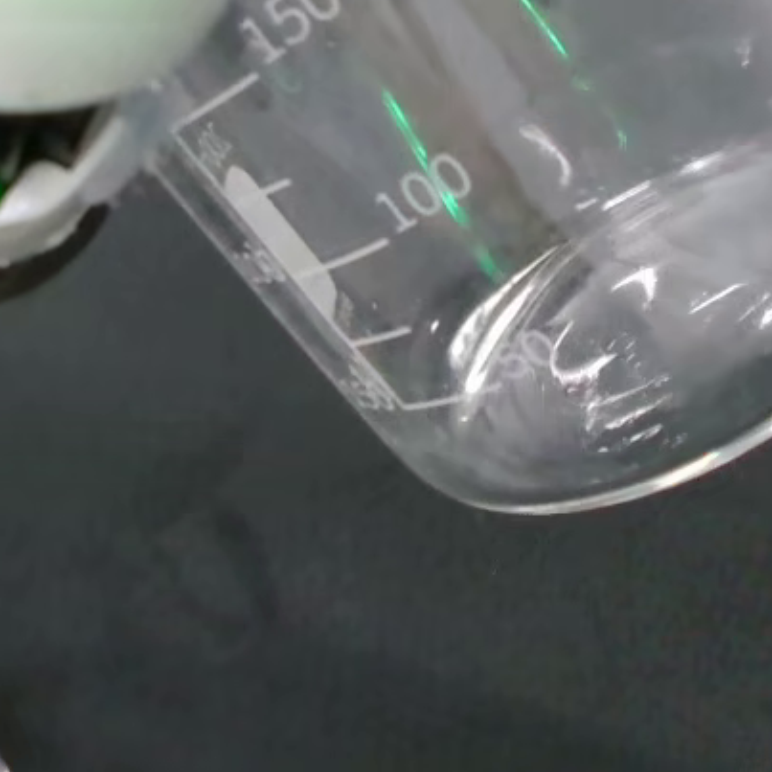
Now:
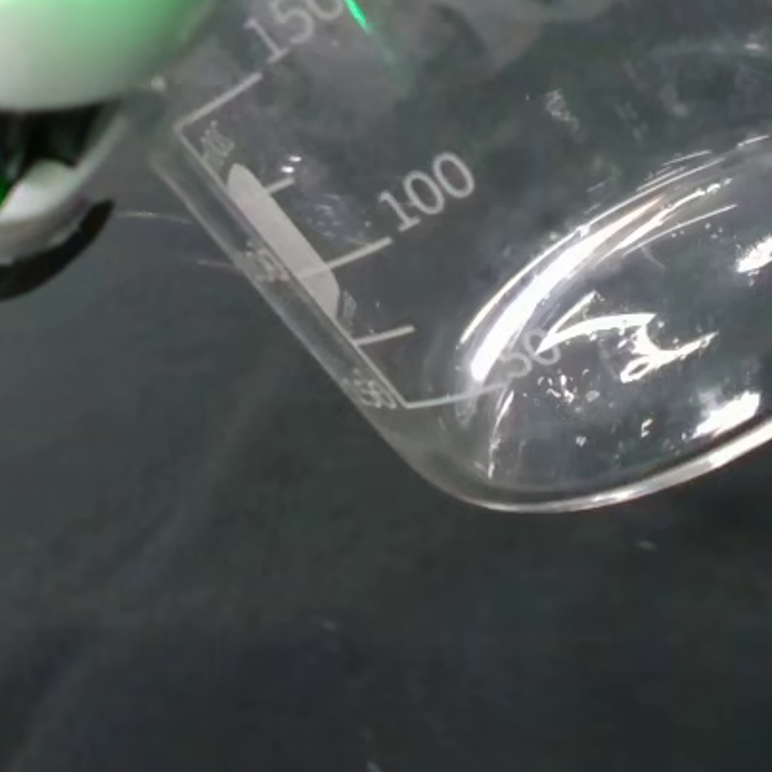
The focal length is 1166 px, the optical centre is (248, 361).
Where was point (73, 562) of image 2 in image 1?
[250, 359]
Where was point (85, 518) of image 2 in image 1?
[255, 331]
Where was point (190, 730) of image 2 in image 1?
[360, 475]
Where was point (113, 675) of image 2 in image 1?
[298, 435]
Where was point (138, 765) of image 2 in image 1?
[326, 488]
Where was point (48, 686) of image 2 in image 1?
[247, 433]
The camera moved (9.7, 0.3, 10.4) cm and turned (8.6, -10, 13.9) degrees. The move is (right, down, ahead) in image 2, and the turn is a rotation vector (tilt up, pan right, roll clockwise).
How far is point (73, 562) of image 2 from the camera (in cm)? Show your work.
Same point in image 1: (250, 359)
Lens distortion: small
Without the rotation = (250, 359) rotated by (-8.6, 10, -13.9) degrees = (476, 510)
Disparity in x = 476 - 73 = 403 px
Pixels from centre = 476 - 248 = 228 px
Depth = (focal length × move right - pixels from centre × move ahead) / disparity = (1166 × 9.7 - 228 × 10.4) / 403 = (11310.2 - 2371.2) / 403 = 8939 / 403 = 22.2 cm
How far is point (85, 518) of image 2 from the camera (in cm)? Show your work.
Same point in image 1: (255, 331)
Lens distortion: small
Without the rotation = (255, 331) rotated by (-8.6, 10, -13.9) degrees = (474, 480)
Disparity in x = 474 - 85 = 389 px
Pixels from centre = 474 - 248 = 226 px
Depth = (focal length × move right - pixels from centre × move ahead) / disparity = (1166 × 9.7 - 226 × 10.4) / 389 = (11310.2 - 2350.4) / 389 = 8959.8 / 389 = 23.0 cm
